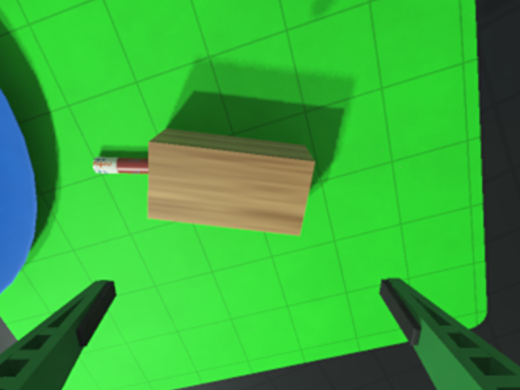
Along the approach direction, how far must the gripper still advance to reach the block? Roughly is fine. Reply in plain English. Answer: Looks like 104 millimeters.
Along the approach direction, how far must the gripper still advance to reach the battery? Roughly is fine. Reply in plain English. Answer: Looks like 137 millimeters.
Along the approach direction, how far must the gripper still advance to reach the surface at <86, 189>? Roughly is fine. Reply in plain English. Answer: Looks like 148 millimeters.
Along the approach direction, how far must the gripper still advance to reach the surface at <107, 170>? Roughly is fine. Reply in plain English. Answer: Looks like 137 millimeters.
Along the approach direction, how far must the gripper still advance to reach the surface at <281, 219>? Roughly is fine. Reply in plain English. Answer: Looks like 105 millimeters.
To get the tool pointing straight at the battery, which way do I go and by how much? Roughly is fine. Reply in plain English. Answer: You'd go 81 millimeters left and 4 millimeters up.
